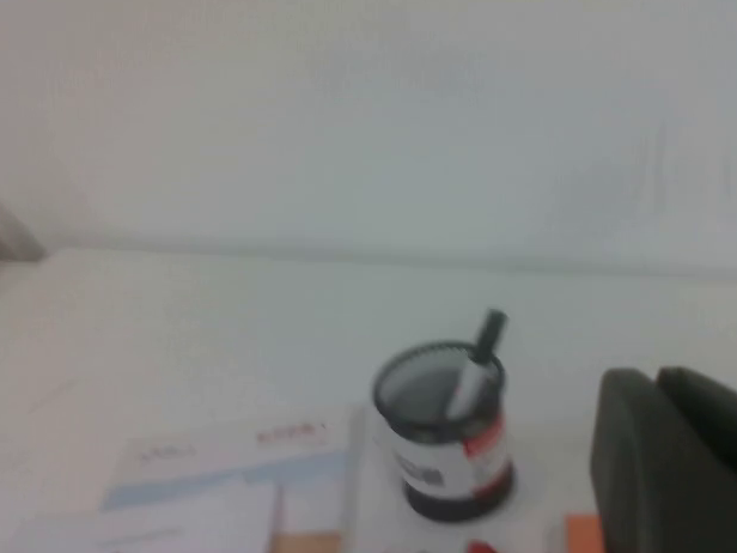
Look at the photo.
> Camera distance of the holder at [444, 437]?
roughly 0.479 m
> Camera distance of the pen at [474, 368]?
roughly 0.527 m
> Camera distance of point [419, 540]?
roughly 0.521 m
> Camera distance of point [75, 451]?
roughly 0.712 m
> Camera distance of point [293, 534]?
roughly 0.553 m
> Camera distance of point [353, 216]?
roughly 0.858 m
